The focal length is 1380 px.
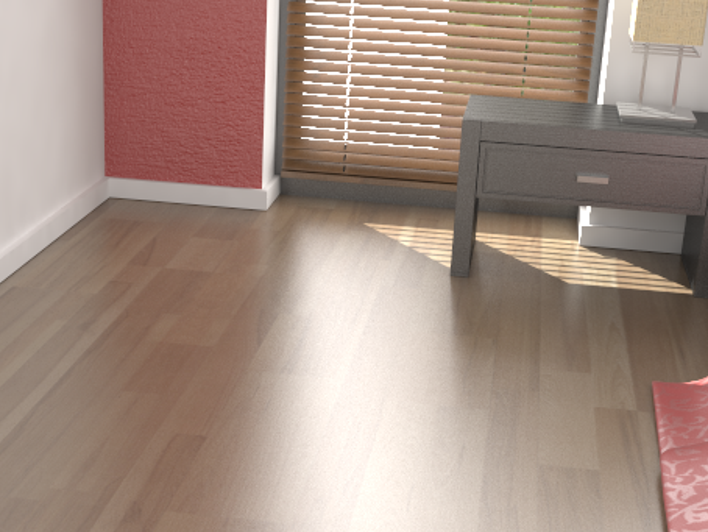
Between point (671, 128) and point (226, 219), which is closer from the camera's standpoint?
point (671, 128)

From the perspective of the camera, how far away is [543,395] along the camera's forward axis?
9.63 feet

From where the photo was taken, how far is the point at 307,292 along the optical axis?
11.6 feet

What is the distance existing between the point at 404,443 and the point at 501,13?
6.44 feet

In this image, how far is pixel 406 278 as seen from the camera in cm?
370

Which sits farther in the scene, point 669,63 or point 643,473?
point 669,63

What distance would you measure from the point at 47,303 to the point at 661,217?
1.81 m

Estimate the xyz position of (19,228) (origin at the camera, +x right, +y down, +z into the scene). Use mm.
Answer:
(-876, -96, 3647)

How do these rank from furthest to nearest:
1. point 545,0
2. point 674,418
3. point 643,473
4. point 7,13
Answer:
point 545,0 → point 7,13 → point 674,418 → point 643,473

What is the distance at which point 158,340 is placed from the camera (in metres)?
3.14

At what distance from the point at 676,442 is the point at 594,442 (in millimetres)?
157

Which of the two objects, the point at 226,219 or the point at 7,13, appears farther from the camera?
the point at 226,219

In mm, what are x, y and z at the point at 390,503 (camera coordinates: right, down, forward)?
(64, 416, 2402)

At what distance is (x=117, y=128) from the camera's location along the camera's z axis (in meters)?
4.32

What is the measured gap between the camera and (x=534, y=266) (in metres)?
3.88

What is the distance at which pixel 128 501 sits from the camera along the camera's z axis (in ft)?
7.74

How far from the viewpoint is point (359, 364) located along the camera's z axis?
10.0ft

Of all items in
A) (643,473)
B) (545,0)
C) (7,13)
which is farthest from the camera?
(545,0)

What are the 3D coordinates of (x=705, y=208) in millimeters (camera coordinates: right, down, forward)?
(912, -148, 3607)

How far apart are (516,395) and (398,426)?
1.07 ft

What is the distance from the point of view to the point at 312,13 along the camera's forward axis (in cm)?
439

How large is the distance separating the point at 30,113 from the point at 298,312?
0.92 metres

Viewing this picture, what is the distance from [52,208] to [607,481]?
1.97m
